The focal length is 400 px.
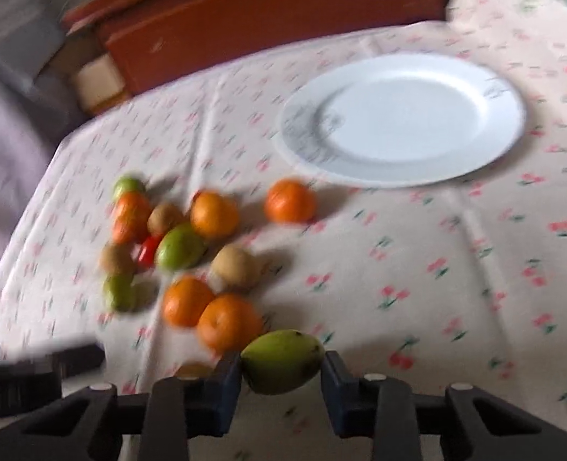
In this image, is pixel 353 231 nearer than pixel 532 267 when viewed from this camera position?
No

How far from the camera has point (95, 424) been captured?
0.219 feet

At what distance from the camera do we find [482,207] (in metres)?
0.229

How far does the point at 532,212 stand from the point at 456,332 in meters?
0.099

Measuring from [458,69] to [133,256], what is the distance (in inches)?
12.90

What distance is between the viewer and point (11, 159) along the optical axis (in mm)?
584

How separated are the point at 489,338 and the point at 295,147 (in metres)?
0.198

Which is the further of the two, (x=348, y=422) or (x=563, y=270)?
(x=563, y=270)

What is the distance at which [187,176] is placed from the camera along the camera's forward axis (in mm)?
346

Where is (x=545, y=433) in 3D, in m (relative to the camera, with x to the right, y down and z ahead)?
(0.051, 0.038, 0.058)

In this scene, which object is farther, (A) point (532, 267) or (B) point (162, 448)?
(A) point (532, 267)

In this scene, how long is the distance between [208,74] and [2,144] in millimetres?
402

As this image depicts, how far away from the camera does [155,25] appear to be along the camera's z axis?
434 mm

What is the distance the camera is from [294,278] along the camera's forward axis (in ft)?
0.768

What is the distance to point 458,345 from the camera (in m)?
0.174

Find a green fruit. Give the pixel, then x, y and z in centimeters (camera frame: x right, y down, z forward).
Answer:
(282, 361), at (0.0, 4.5, 13.2)

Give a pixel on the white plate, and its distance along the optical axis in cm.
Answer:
(403, 119), 31.2 cm

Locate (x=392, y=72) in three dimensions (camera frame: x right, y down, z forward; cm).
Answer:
(10.6, -15.6, 36.3)

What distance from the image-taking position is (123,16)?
41.9 centimetres
